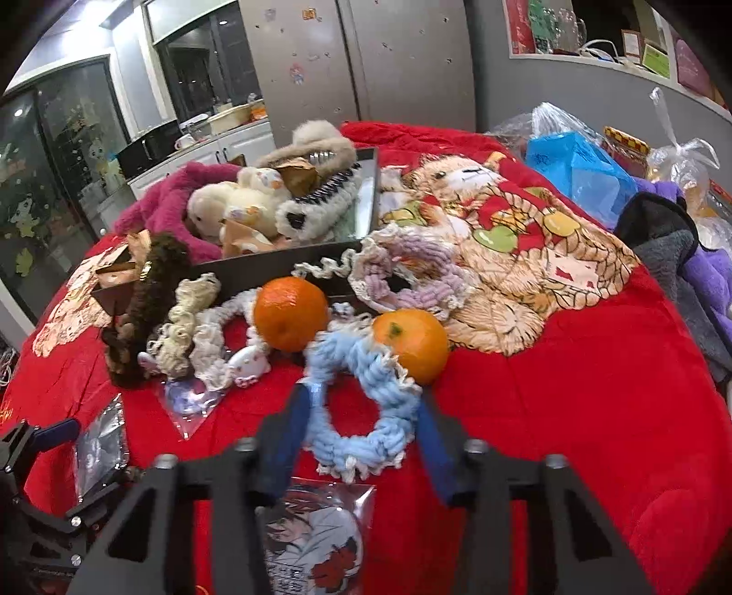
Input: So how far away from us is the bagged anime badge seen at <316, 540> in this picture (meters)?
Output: roughly 0.083 m
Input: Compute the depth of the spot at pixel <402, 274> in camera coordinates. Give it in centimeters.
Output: roughly 15.9 cm
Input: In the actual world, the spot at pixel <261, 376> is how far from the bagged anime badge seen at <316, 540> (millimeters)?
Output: roughly 91 mm
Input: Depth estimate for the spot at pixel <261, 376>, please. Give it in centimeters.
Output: roughly 14.6 cm
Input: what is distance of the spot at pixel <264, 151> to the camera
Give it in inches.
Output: roughly 55.1 in
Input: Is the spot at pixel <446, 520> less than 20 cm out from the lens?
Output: yes
